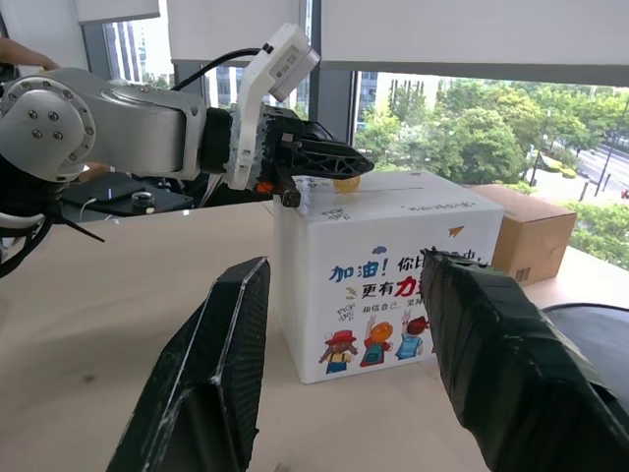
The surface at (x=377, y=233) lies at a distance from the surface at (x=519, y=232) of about 24.2cm.
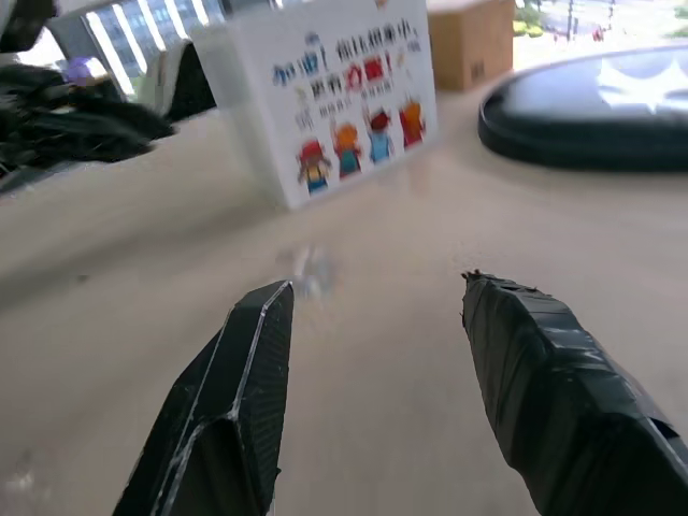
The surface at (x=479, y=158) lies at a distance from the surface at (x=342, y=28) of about 14.8cm.
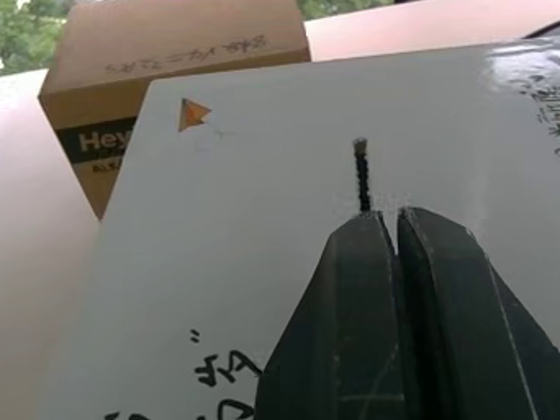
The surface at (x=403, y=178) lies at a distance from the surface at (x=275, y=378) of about 8.2cm.
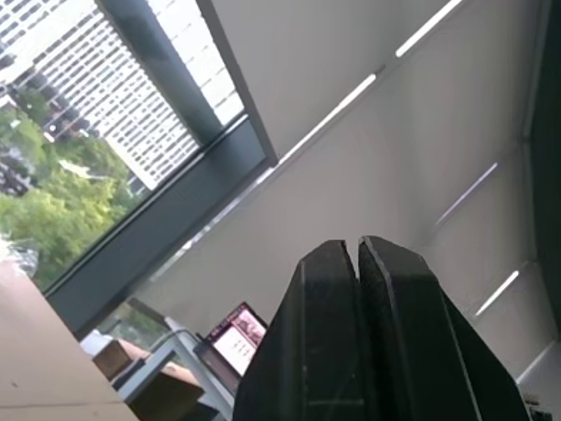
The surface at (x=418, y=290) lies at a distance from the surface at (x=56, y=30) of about 179.1cm.
